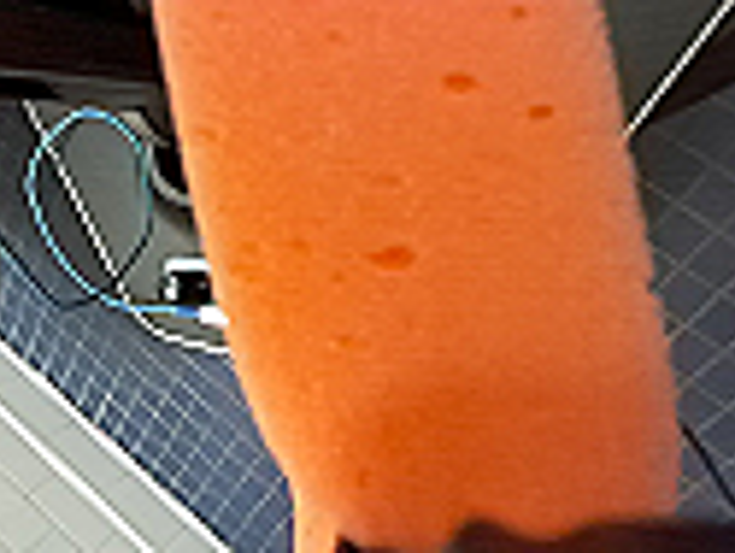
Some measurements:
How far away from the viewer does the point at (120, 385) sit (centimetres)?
About 98.2 centimetres.

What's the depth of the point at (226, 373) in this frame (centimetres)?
About 88.9 centimetres.

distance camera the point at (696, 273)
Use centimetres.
About 61.5 centimetres.

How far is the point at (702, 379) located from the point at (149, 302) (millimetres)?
About 635 millimetres.

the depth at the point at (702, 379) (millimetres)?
About 648 millimetres.

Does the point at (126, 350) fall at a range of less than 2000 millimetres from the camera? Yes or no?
Yes.

